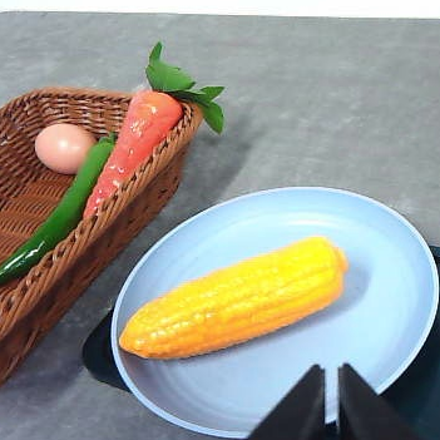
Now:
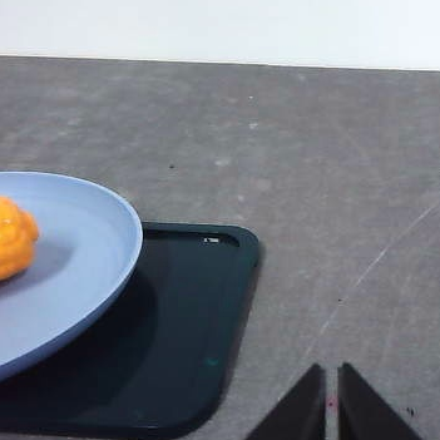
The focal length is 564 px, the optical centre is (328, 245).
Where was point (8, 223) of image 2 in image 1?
[328, 267]
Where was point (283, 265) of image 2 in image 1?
out of view
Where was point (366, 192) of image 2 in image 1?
out of view
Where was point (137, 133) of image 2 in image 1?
[413, 122]
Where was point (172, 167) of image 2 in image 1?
out of view
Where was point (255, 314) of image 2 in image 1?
out of view
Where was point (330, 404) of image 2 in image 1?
out of view
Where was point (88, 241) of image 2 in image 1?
[383, 267]
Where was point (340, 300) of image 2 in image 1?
out of view
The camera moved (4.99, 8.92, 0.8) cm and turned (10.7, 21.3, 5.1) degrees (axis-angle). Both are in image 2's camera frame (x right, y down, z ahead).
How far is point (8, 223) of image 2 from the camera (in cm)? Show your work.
Match in image 1: (328, 267)
Lens distortion: small
Without the rotation = (328, 267) rotated by (-10.7, -21.3, -5.1) degrees = (112, 391)
Parallax in y = 391 - 223 = 168 px
Pixels from centre = 391 - 245 = 146 px
Depth = (focal length × move down - pixels from centre × move ahead) / parallax = (564 × 8.92 - 146 × 0.8) / 168 = (5030.88 - 116.8) / 168 = 4914.08 / 168 = 29.3 cm
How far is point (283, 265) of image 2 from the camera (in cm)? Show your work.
Match in image 1: out of view, so can't triangulate
Estimated depth ≈ 35.4 cm
